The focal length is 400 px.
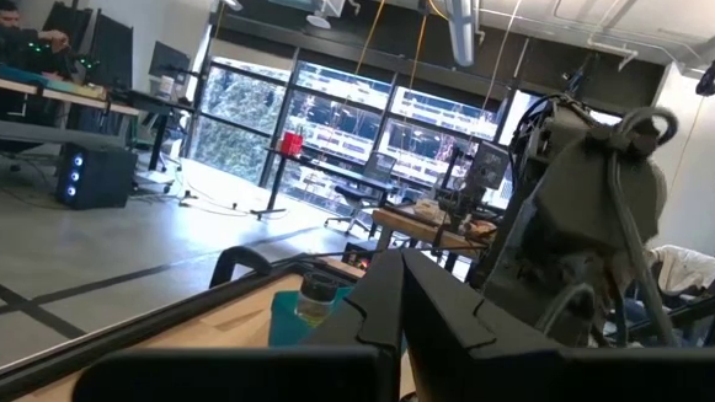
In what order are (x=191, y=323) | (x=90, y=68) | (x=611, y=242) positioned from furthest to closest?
(x=90, y=68), (x=191, y=323), (x=611, y=242)

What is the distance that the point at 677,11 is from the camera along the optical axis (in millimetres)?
3302

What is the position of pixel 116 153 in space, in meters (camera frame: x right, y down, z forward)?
(-1.981, -0.394, 3.314)

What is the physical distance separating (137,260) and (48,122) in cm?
145.7

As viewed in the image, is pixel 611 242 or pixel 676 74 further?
pixel 676 74

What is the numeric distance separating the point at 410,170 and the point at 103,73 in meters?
3.16

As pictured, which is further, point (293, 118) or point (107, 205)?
point (293, 118)

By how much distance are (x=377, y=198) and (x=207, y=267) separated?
2.17 metres

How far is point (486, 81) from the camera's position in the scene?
448.5cm

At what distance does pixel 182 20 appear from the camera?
4.73 m

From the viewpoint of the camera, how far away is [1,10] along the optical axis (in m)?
2.79

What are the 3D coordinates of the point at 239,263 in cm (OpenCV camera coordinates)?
(-21.0, 11.2, 71.6)

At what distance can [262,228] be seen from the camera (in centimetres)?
419.6

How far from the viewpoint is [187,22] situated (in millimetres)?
4809

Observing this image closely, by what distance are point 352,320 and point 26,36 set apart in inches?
152.90

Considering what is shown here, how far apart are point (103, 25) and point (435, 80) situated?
3.30 metres

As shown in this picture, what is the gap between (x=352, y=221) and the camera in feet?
15.21

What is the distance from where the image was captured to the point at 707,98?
3.77 meters

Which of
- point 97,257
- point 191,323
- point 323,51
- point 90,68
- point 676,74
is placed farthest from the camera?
point 323,51

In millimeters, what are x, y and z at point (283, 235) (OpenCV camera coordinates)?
(-763, 358, 4172)

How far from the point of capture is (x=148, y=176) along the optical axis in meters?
4.43

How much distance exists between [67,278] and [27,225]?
0.79 m

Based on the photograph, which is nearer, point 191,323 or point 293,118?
point 191,323
